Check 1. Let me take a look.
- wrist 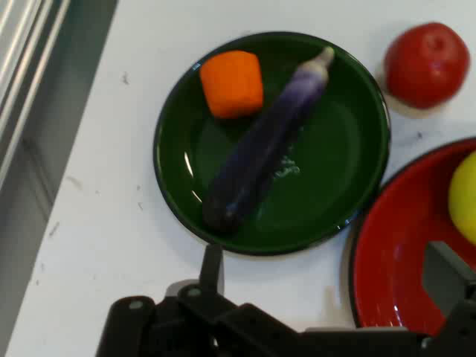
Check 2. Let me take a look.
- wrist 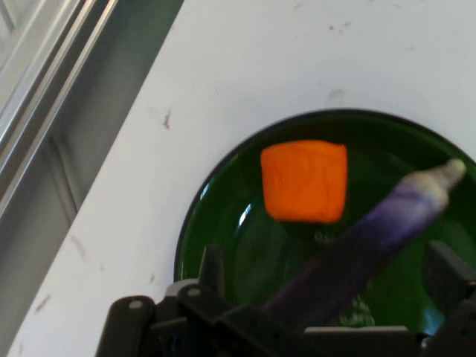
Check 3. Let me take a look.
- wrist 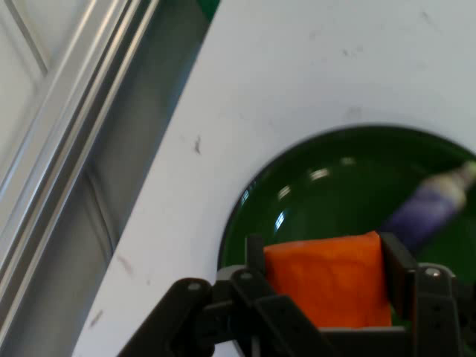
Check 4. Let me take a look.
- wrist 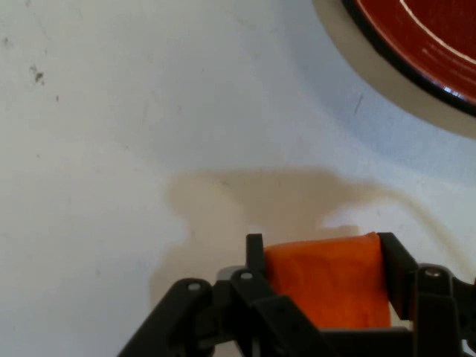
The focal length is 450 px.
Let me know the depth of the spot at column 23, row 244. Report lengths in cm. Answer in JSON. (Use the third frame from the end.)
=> {"answer_cm": 67.4}
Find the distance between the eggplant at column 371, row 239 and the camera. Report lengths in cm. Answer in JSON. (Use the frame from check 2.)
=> {"answer_cm": 28.7}
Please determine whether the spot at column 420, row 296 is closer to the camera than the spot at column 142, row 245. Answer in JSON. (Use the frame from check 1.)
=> {"answer": true}
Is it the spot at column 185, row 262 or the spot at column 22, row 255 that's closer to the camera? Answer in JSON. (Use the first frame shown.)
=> {"answer": "spot at column 185, row 262"}
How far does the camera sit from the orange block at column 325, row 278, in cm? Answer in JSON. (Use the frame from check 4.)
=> {"answer_cm": 16.2}
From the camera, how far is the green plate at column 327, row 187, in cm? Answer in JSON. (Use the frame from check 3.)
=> {"answer_cm": 37.2}
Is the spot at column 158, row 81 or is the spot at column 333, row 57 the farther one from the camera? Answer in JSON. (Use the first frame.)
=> {"answer": "spot at column 158, row 81"}
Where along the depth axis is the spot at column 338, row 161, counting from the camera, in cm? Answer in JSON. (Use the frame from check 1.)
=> {"answer_cm": 42.7}
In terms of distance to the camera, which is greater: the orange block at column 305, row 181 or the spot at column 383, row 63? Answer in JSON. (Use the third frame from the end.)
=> {"answer": "spot at column 383, row 63"}
